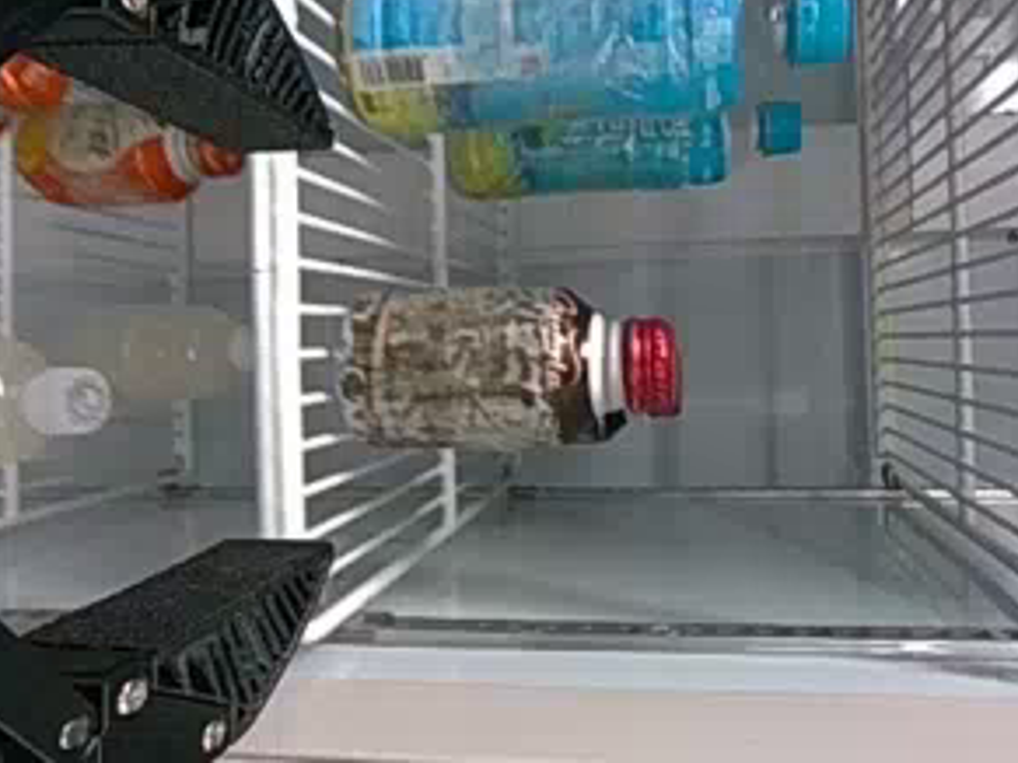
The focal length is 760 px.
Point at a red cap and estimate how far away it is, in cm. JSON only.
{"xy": [648, 341], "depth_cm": 29.9}
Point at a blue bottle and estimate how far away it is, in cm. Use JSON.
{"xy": [599, 36], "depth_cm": 29.7}
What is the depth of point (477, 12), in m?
0.302
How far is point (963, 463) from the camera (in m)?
0.386
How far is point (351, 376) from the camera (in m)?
0.294
